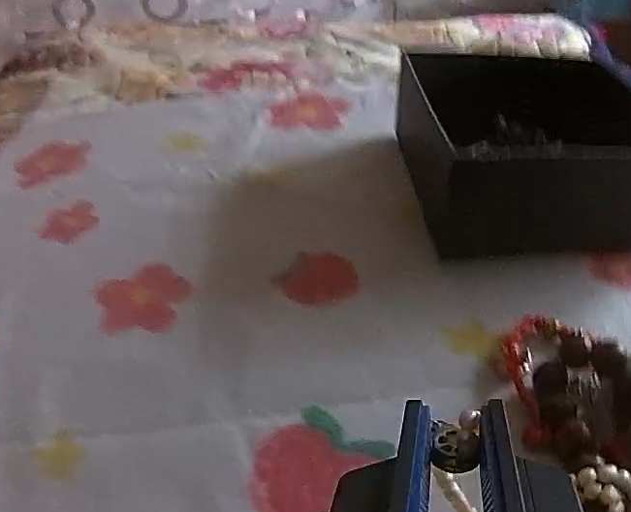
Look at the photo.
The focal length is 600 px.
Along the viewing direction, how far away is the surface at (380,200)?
30.2 cm

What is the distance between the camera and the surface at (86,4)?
184.3 cm

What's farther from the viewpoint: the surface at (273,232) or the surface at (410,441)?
the surface at (273,232)

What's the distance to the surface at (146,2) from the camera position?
188.4 cm

